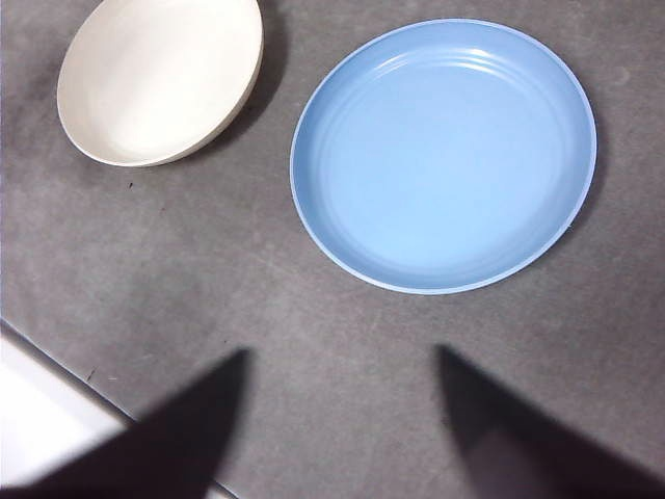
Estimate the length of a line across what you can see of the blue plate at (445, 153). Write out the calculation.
Real size ≈ 20.0 cm
Edge pixels: (290, 156), (596, 156)
Size in the image = 596 - 290 = 306 px
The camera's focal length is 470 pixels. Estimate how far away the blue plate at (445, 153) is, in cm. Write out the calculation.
Depth = focal length × real size / size in the image = 470 × 20.0 / 306 = 30.7 cm
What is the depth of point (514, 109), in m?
0.328
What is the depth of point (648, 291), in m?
0.280
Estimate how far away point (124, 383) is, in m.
0.353
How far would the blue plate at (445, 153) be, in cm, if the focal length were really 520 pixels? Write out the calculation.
Depth = focal length × real size / size in the image = 520 × 20.0 / 306 = 34.0 cm
